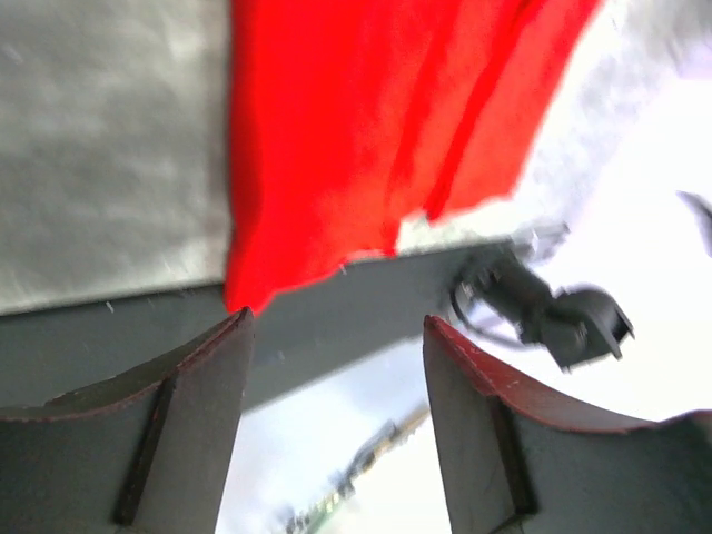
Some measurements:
Find the distance between the point at (41, 424) and the camera.
[a] 5.0 centimeters [b] 10.4 centimeters
[a] 5.0 centimeters
Say whether the point at (415, 387) is located less than 100 centimeters from the camera that shot this.
[a] No [b] Yes
[b] Yes
The point at (124, 306) closer than the point at (234, 419)?
[a] Yes [b] No
[b] No
How far away does the point at (67, 448) sit from the point where this was shot?
[a] 5.4 centimeters [b] 9.6 centimeters
[a] 5.4 centimeters
From where the camera stands, is the point at (541, 131) or the point at (180, 73) closer?
[a] the point at (180, 73) [b] the point at (541, 131)
[a] the point at (180, 73)
Next, the distance between the point at (67, 448) and the point at (124, 306).
[a] 12.7 centimeters [b] 18.6 centimeters
[a] 12.7 centimeters
how far between the point at (415, 387) and the point at (541, 131)
[a] 44.0 centimeters [b] 29.9 centimeters [c] 64.5 centimeters
[a] 44.0 centimeters
